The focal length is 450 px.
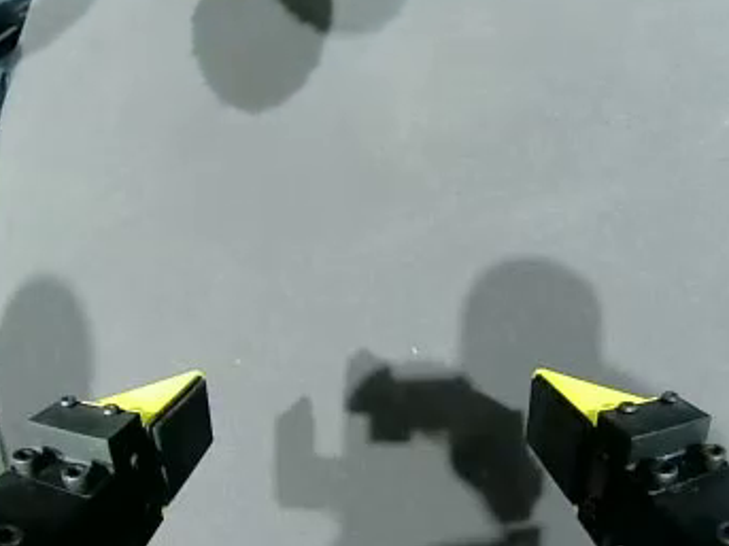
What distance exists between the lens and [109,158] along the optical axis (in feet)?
0.98

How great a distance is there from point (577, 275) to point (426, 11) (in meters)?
0.20

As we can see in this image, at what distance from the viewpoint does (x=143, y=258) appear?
274 mm

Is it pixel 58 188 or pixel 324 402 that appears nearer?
pixel 324 402

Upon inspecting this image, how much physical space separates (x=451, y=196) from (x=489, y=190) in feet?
0.07

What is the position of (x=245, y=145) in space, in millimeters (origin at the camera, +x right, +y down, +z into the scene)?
(-78, -82, 277)

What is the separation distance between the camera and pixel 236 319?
0.828 feet

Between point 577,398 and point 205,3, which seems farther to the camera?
point 205,3

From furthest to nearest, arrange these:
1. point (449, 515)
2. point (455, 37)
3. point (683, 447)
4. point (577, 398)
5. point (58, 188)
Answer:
point (58, 188) → point (455, 37) → point (449, 515) → point (577, 398) → point (683, 447)

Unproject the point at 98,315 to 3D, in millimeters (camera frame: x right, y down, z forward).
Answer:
(-182, 34, 271)

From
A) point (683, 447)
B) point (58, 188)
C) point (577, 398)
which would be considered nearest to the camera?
point (683, 447)

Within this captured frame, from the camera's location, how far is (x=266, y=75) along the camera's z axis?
0.943ft

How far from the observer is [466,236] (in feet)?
0.78

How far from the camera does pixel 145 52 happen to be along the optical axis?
12.64 inches

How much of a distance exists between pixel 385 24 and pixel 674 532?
31.6 cm

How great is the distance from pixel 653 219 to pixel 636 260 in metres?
0.03

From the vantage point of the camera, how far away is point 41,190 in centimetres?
31.1

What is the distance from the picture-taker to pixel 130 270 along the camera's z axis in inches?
10.78

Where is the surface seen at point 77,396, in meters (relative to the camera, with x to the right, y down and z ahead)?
(-0.199, 0.092, 0.262)

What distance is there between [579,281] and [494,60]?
5.87 inches

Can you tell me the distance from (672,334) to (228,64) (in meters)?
0.34

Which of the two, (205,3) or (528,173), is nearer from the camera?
(528,173)

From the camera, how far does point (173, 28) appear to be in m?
0.32
